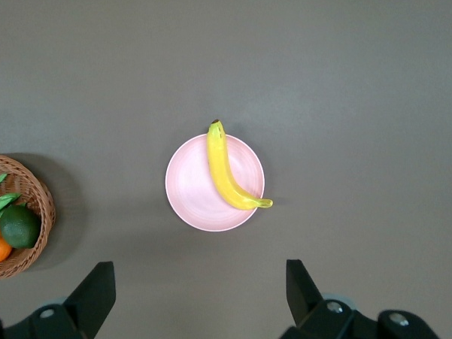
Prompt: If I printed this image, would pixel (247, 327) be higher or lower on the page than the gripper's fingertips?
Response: Lower

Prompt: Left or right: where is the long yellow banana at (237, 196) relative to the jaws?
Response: Right

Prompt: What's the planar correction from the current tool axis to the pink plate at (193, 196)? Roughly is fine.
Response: 0.04 meters to the left, 0.07 meters down

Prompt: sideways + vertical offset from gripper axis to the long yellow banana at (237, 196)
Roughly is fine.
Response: 0.05 meters to the right, 0.06 meters down

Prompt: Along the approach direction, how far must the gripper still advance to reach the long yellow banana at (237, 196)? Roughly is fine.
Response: 0.41 meters

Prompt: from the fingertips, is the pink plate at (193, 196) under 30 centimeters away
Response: Nope

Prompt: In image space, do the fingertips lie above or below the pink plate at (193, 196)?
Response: Below

